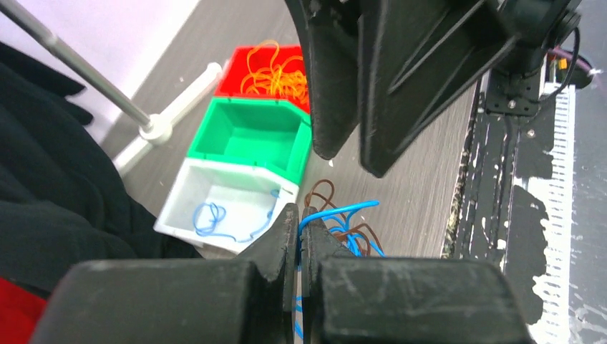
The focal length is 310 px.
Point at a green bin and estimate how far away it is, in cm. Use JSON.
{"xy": [250, 104], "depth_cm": 50.9}
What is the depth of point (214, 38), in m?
0.736
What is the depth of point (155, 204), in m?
0.558
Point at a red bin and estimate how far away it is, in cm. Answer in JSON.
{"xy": [232, 64], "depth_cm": 56.0}
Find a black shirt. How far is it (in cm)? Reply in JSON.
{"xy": [57, 178], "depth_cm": 44.9}
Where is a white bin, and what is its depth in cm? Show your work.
Location: (235, 178)
Endpoints: (213, 245), (242, 165)
Apparent size = √((242 - 213)² + (245 - 165)²) = 85 px
Real size ≈ 11.9 cm
Distance = focal length · real size / apparent size = 310 · 11.9 / 85 = 43.4 cm
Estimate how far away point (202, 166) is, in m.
0.473
